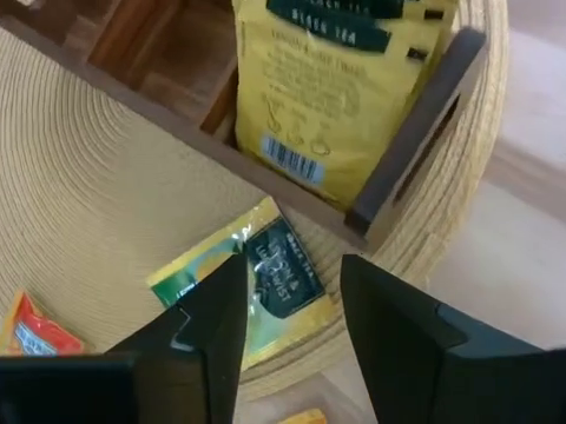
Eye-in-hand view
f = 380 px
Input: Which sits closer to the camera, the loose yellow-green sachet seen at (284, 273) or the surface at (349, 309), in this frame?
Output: The surface at (349, 309) is closer.
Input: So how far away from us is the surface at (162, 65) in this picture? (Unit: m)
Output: About 0.218m from the camera.
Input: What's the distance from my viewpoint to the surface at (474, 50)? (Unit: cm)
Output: It's 11.4cm away.
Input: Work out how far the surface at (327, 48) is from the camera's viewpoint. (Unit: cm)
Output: I'd say 12.4cm.
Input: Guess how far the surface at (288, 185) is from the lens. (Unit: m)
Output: Roughly 0.142m from the viewpoint.
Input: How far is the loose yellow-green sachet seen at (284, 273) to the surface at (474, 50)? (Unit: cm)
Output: Estimated: 11.6cm.
